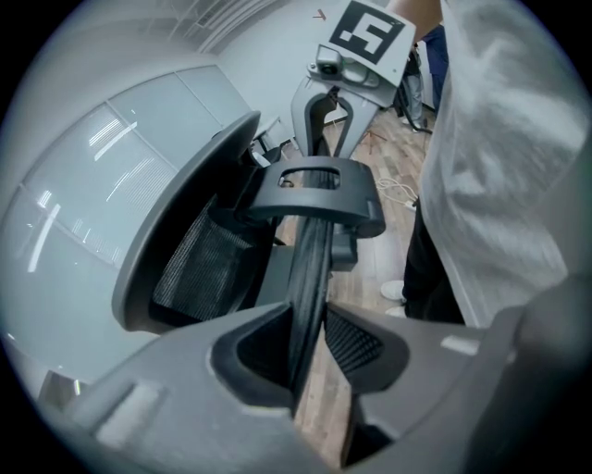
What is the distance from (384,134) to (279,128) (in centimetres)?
215.5

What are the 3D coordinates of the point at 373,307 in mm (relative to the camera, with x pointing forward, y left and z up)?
(869, -527, -508)

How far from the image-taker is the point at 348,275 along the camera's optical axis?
3.545 feet

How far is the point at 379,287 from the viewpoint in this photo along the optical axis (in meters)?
0.92

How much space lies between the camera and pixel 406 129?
1623 mm

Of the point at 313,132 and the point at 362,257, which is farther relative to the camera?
the point at 362,257

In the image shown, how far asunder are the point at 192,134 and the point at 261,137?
1069 millimetres

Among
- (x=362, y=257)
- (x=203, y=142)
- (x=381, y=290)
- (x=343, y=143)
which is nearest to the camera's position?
(x=343, y=143)

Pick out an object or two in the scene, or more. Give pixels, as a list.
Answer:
- black bracket [320, 190]

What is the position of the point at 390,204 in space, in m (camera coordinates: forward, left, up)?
(1.191, -0.882, 0.317)

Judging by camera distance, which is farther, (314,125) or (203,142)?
(203,142)

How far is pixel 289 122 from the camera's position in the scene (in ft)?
9.14

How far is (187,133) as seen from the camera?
51.64 inches

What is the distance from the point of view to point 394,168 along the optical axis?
1369 millimetres

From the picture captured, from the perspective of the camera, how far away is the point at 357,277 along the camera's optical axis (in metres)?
1.04

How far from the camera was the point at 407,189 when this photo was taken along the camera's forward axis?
116.4 centimetres

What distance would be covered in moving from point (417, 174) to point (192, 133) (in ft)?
9.41

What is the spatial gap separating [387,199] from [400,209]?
18.4cm
